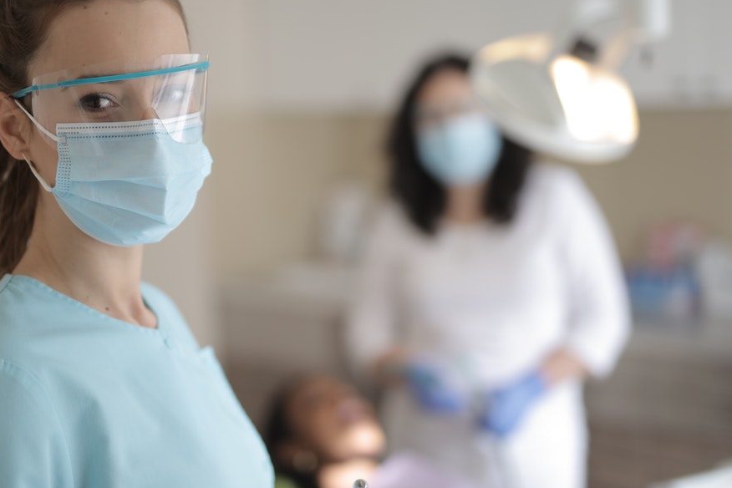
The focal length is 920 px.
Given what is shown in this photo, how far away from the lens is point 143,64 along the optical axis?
0.89 metres

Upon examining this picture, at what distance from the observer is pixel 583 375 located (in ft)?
7.85

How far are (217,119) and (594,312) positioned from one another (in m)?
1.99

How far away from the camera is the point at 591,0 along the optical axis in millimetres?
2626

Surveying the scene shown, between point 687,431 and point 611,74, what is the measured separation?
68.2 inches

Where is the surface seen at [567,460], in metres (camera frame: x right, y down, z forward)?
(0.50, 0.54, 2.34)

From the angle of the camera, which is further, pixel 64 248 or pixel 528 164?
pixel 528 164

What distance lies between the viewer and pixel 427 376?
7.44 feet

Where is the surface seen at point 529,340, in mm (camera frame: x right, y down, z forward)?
(407, 242, 2338)

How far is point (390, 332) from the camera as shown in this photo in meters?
2.55

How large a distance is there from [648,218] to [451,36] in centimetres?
99

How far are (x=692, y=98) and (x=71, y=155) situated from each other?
249 cm

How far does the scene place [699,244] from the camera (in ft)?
10.9

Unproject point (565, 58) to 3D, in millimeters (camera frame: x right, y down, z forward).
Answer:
(300, -280, 1425)

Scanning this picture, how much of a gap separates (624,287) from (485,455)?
3.99ft

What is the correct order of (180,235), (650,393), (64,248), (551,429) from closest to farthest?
(64,248) < (551,429) < (650,393) < (180,235)

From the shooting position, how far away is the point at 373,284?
252 cm

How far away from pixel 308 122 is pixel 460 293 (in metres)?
2.00

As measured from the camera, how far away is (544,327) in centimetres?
236

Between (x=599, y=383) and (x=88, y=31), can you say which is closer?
(x=88, y=31)

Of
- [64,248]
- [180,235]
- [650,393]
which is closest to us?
[64,248]

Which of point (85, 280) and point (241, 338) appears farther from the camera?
point (241, 338)

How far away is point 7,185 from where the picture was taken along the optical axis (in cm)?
103
